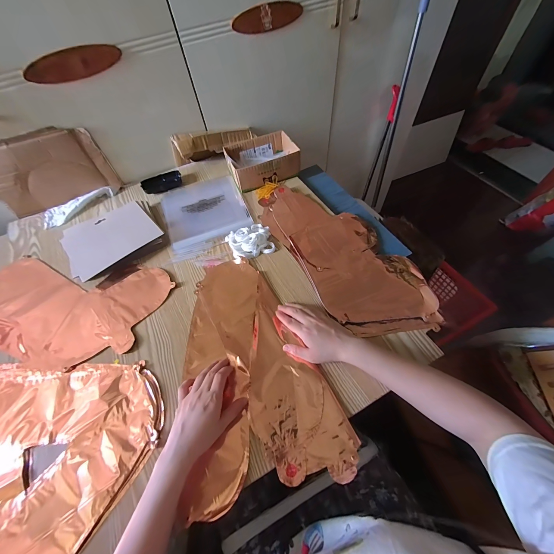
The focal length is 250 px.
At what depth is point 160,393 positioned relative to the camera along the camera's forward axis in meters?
0.419

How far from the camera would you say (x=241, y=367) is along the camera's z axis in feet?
1.400

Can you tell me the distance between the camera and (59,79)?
53.6 centimetres

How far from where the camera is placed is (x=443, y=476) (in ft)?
2.007

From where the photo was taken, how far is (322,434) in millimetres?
367

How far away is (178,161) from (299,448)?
0.813 metres

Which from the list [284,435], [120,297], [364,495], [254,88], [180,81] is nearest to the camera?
[284,435]

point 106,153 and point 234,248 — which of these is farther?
point 106,153

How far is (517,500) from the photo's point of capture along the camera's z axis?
0.818ft

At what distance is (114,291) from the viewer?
541 mm

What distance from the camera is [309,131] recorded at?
91.6 cm

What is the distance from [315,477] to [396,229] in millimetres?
779

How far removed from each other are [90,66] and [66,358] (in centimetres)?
62.8

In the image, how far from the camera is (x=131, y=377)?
43.3 cm

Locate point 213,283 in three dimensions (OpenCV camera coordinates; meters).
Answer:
(-0.136, 0.013, 0.531)

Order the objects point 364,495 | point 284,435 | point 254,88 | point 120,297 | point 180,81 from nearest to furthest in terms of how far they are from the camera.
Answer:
point 284,435 → point 364,495 → point 120,297 → point 180,81 → point 254,88

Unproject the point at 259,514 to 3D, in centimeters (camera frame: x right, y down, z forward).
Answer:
(-3.1, 41.8, 43.4)

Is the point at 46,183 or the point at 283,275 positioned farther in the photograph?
the point at 46,183

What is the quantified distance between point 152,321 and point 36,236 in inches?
18.14

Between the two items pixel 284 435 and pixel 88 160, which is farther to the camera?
pixel 88 160

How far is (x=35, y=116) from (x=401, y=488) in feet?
3.600

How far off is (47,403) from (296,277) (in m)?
0.496

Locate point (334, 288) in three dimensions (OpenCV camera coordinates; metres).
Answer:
(0.118, 0.023, 0.500)
